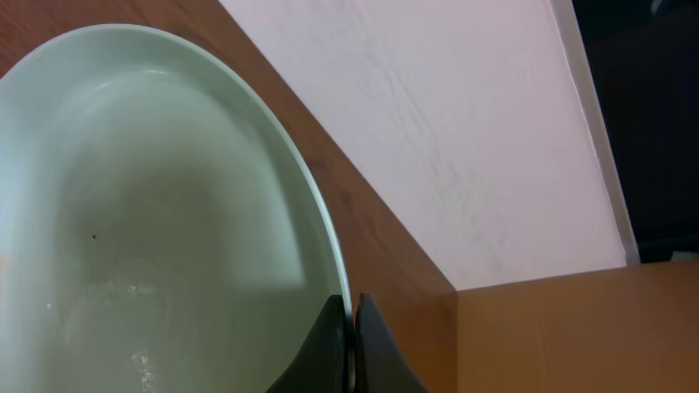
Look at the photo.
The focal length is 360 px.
<question>which one is more distant the spot at pixel x=81, y=354 or the spot at pixel x=640, y=306</question>
<answer>spot at pixel x=640, y=306</answer>
<question>which one is more distant the spot at pixel x=400, y=199 or the spot at pixel x=516, y=88</question>
<answer>spot at pixel x=400, y=199</answer>
<question>which one is more distant the spot at pixel x=504, y=26 or the spot at pixel x=684, y=168</question>
<answer>spot at pixel x=684, y=168</answer>
<question>How far do you reckon the spot at pixel x=516, y=88 is from the spot at pixel x=504, y=26, in centimetres?</question>
<answer>9.2</answer>
